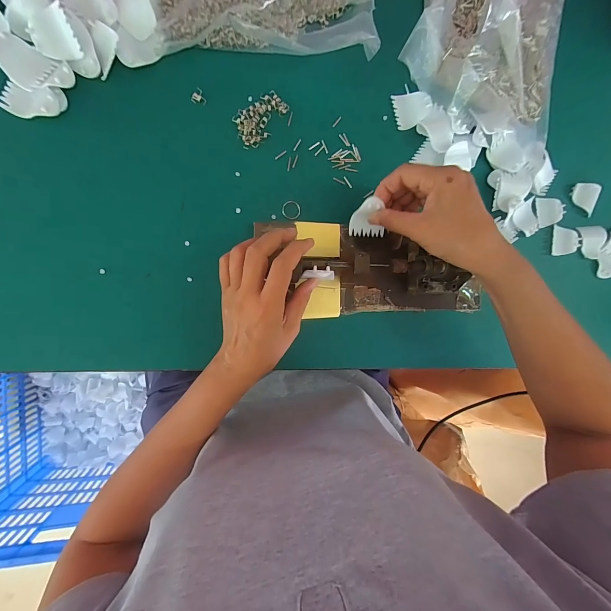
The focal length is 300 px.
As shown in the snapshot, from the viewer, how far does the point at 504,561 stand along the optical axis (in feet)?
0.556

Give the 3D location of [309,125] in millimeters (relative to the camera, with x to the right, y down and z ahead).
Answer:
(4, -207, 344)

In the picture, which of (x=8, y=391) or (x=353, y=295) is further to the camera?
(x=8, y=391)

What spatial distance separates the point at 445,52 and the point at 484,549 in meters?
0.458

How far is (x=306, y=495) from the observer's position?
21.0cm

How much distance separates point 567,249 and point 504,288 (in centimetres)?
22.7

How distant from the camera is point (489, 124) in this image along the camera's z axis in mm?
369

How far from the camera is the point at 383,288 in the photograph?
358 mm

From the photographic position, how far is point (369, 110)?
13.93 inches

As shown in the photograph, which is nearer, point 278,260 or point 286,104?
point 278,260

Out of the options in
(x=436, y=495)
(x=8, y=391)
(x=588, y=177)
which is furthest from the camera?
(x=8, y=391)

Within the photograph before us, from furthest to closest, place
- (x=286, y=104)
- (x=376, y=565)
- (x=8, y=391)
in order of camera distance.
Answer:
(x=8, y=391)
(x=286, y=104)
(x=376, y=565)

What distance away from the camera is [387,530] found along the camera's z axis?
18.5 cm

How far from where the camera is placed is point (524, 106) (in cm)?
37.8

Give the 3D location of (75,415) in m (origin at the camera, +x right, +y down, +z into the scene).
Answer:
(-0.662, 0.316, 0.863)

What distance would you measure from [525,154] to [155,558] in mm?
534

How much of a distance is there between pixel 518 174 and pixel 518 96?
3.60 inches

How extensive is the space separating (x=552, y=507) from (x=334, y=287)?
0.276m

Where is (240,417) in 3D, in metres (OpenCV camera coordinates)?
(-0.076, 0.133, 0.354)

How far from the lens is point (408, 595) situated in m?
0.157

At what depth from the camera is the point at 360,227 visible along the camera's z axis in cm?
34.0

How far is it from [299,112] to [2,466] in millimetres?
1038

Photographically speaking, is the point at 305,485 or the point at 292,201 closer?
the point at 305,485
